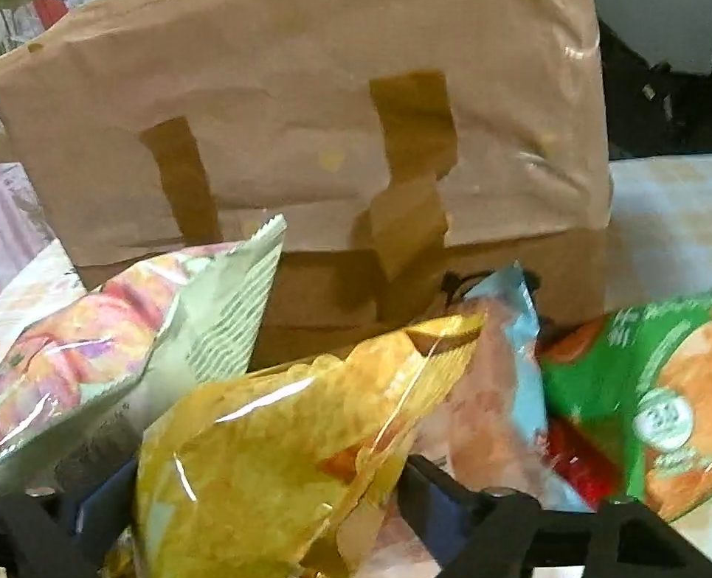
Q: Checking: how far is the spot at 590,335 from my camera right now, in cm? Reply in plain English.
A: From where the picture was taken, the spot at 590,335 is about 21.5cm away.
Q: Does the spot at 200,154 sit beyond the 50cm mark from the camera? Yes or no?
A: no
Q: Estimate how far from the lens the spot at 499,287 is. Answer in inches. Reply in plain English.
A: The spot at 499,287 sits 8.8in from the camera.
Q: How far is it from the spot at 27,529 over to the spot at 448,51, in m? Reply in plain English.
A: The segment joining the spot at 27,529 and the spot at 448,51 has a length of 0.190m.
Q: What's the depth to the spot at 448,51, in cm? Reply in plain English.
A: Measured from the camera, the spot at 448,51 is 18.5cm away.
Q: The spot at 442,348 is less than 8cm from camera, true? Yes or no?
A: no
